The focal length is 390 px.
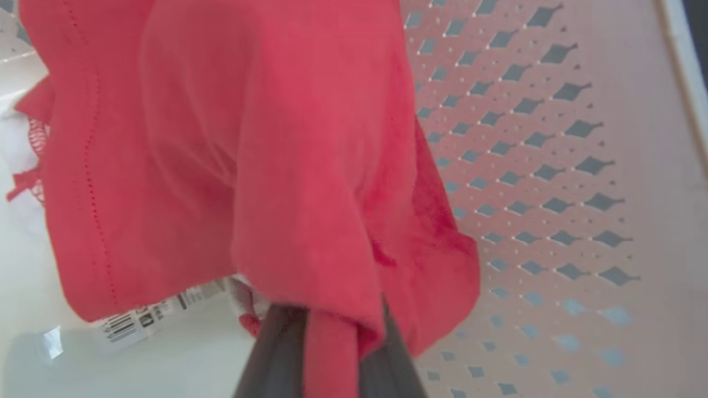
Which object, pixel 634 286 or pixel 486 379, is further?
pixel 486 379

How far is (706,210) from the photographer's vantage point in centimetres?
10.0

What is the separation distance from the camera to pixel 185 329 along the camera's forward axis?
0.173 meters

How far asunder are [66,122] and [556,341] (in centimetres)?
19.5

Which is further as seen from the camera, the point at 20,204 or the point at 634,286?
the point at 20,204

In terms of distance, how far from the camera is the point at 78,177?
0.451 feet

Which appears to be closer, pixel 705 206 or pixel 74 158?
pixel 705 206

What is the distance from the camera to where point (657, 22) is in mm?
96

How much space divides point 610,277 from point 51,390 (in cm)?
22.1

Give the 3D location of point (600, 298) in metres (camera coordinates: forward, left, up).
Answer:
(0.126, -0.080, -0.032)

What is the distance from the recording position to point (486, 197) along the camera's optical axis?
15.7 centimetres

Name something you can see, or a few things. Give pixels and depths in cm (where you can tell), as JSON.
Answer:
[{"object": "basket", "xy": [544, 175], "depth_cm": 13.4}, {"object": "red clothing", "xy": [243, 134]}]

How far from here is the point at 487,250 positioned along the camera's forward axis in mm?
163

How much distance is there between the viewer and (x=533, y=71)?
125 millimetres

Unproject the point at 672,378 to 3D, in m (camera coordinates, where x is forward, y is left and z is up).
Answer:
(0.108, -0.091, -0.051)

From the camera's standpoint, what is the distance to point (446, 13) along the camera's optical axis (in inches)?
5.43

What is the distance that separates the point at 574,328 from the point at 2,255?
225mm

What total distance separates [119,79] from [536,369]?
183 millimetres
